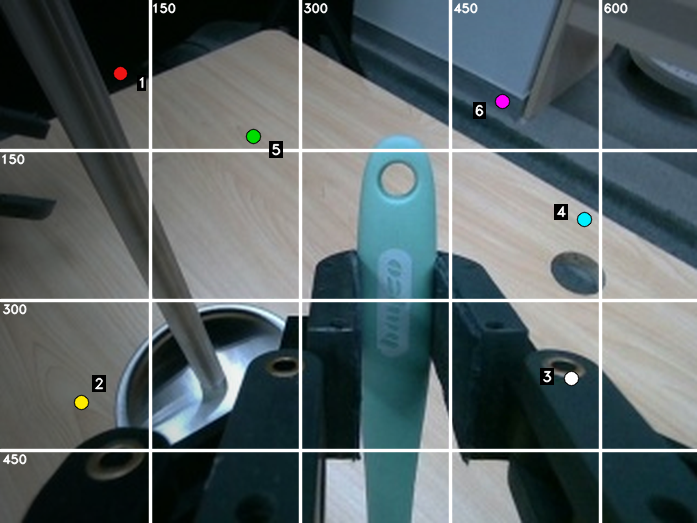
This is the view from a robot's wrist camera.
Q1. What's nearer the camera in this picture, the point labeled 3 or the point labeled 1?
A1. Going with the point labeled 3.

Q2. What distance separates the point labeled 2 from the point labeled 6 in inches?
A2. About 62.4 inches.

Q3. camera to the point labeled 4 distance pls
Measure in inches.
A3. 18.8 inches.

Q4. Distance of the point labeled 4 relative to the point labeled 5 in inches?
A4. Somewhere around 14.6 inches.

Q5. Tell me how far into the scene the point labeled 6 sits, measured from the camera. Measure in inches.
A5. It's 63.1 inches away.

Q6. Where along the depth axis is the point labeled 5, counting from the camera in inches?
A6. Looks like 21.6 inches.

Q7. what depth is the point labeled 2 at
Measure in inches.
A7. The point labeled 2 sits about 13.8 inches away.

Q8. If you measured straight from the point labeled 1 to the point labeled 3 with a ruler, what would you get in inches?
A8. approx 70.1 inches

